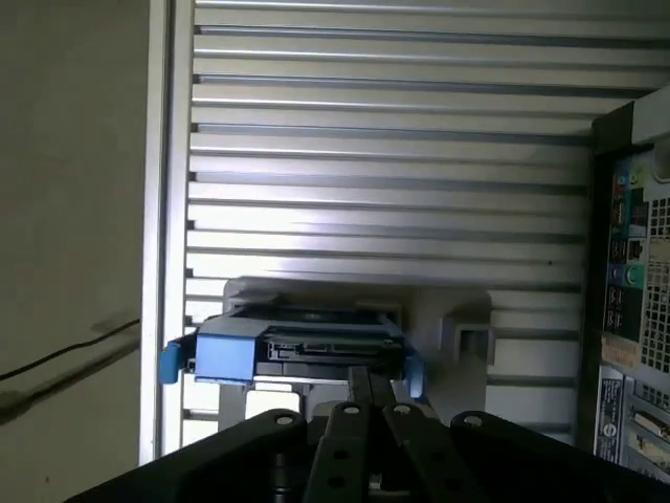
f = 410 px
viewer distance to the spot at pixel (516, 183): 332 millimetres
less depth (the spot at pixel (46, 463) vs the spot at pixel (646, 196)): The spot at pixel (646, 196)
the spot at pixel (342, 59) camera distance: 333 millimetres
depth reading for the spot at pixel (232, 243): 340 millimetres
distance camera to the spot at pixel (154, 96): 336 millimetres
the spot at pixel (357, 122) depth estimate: 334 millimetres
